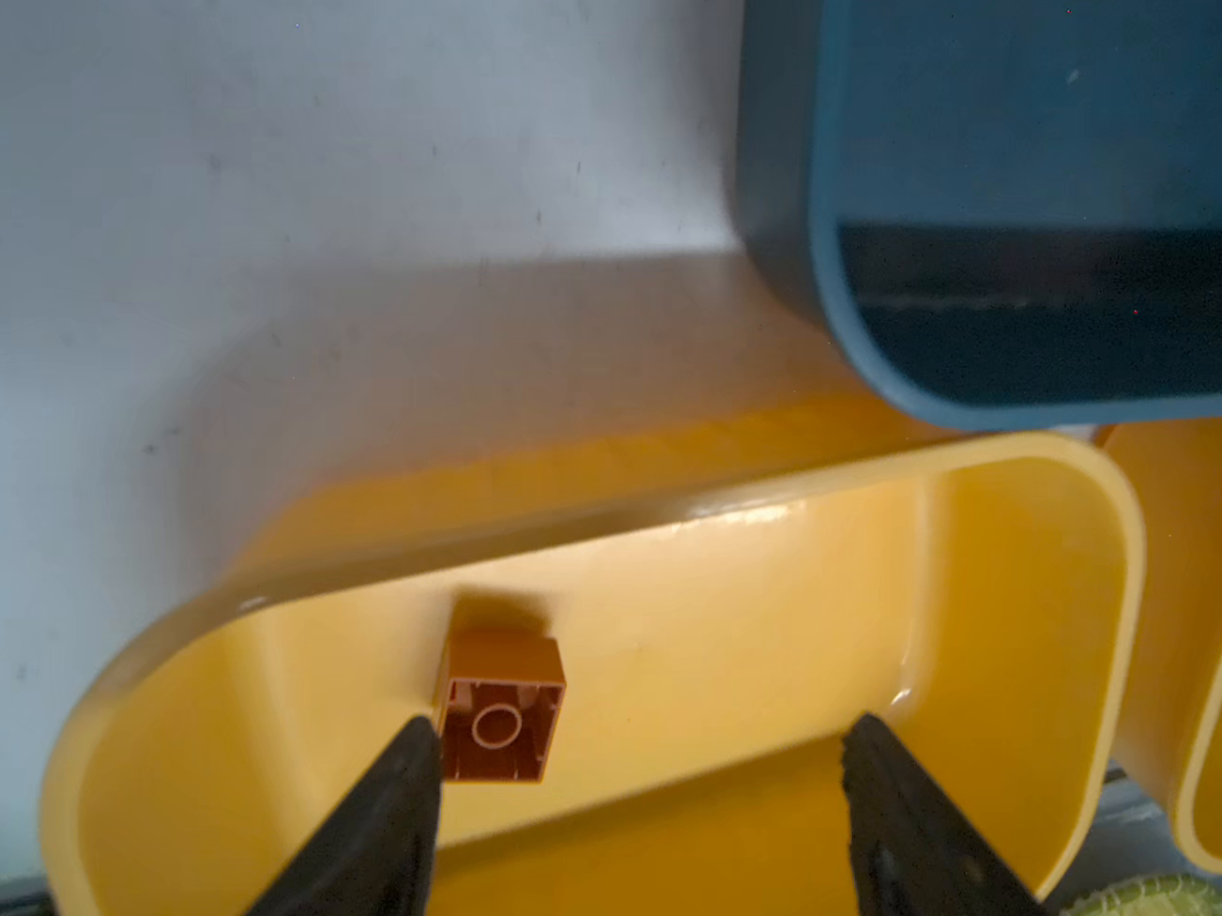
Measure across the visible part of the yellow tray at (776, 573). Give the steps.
True size ≈ 23.5 cm
Edge pixels: (93, 686), (1123, 676)
Apparent size = √((1123 - 93)² + (686 - 676)²) = 1030 px
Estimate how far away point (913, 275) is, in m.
0.194
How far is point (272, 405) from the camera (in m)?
0.161
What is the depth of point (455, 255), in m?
0.162
